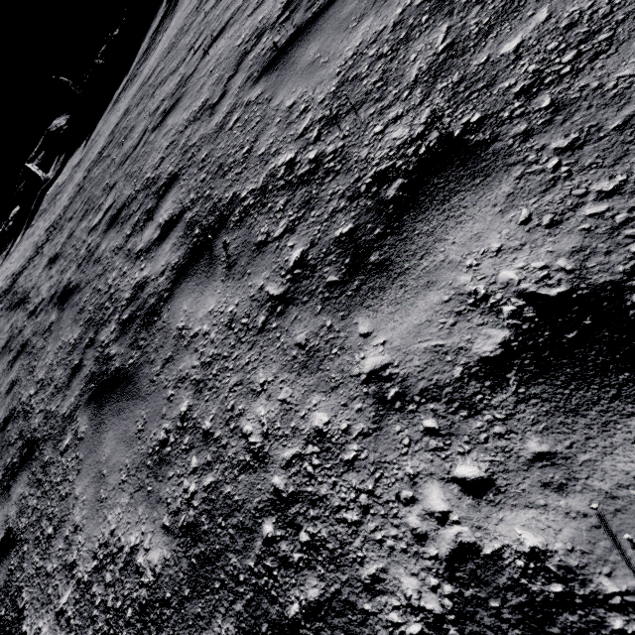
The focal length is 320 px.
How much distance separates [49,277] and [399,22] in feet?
32.9

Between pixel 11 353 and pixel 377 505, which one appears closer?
pixel 377 505

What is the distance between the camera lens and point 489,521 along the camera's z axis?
0.96 meters

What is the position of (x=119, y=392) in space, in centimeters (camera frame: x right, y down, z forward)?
(-191, 72, 307)

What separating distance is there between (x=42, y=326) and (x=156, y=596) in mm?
7106

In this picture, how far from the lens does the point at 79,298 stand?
5496 millimetres

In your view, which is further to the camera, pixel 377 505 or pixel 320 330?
pixel 320 330

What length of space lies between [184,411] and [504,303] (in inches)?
81.5

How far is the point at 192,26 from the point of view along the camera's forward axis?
9344mm

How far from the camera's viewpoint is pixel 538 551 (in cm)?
88

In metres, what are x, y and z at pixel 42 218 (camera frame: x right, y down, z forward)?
(-20.26, -7.26, 23.36)

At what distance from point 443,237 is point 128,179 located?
7226mm

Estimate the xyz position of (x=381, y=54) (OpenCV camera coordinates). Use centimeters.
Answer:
(46, -187, 226)

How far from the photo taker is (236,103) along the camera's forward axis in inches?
154

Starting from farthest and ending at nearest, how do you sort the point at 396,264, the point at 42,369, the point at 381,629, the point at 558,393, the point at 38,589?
the point at 42,369
the point at 38,589
the point at 396,264
the point at 381,629
the point at 558,393

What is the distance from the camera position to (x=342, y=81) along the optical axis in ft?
8.09

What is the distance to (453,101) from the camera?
1.67 metres

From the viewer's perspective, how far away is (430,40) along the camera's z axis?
1.97m

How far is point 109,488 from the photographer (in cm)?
254

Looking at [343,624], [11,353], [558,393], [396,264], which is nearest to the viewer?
[558,393]

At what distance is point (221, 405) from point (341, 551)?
1.09 m

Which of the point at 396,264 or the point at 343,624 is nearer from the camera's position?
the point at 343,624

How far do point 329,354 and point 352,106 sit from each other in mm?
1820
